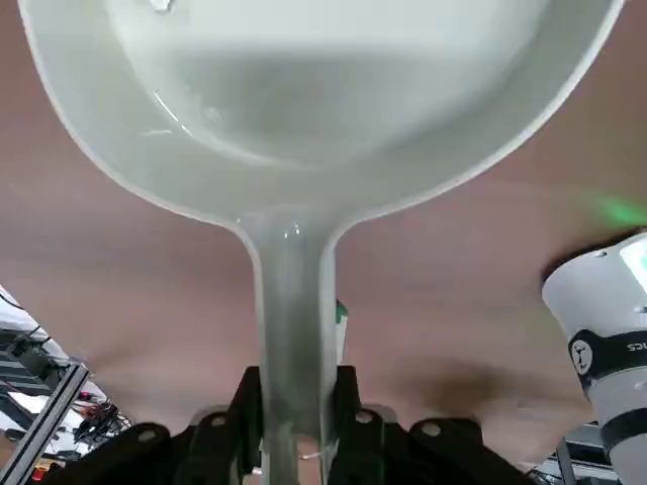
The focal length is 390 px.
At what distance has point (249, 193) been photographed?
0.161 m

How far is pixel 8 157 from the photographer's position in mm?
508

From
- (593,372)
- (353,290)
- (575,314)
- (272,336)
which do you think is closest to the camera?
(272,336)

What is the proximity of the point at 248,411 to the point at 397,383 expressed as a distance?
72.3cm

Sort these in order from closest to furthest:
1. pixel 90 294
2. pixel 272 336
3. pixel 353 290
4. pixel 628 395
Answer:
pixel 272 336
pixel 628 395
pixel 353 290
pixel 90 294

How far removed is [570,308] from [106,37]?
20.08 inches

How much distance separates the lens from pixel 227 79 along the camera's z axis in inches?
7.13

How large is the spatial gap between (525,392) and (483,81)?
2.423 ft

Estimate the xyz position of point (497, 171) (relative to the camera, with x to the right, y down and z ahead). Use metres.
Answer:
(0.185, -0.078, 0.417)

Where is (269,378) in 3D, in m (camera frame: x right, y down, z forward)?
(-0.019, 0.047, 0.136)

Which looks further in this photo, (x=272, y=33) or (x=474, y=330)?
(x=474, y=330)

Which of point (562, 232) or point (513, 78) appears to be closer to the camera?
point (513, 78)

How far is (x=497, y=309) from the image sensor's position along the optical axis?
576 millimetres

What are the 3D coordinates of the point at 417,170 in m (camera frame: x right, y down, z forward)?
(0.037, -0.030, 0.158)

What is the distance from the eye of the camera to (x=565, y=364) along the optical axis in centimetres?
64.6

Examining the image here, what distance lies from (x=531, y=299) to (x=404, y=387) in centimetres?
34.6

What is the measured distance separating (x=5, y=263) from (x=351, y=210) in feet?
2.614

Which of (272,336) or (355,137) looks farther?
(355,137)

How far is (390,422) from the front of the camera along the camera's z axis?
116 millimetres

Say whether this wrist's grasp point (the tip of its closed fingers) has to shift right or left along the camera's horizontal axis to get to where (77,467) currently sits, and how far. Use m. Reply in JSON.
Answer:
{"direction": "left", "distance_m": 0.049}

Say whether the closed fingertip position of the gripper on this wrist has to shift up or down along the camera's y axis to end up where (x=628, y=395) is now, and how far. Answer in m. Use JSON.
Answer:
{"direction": "down", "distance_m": 0.087}

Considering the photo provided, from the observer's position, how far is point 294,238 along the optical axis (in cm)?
13.9

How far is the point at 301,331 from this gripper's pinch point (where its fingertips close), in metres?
0.031

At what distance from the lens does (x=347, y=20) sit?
17.0 centimetres

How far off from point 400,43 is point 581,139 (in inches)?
11.82

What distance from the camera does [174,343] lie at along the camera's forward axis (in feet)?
2.653

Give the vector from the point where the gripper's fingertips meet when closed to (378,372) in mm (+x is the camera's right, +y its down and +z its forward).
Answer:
(113, 196, 607)
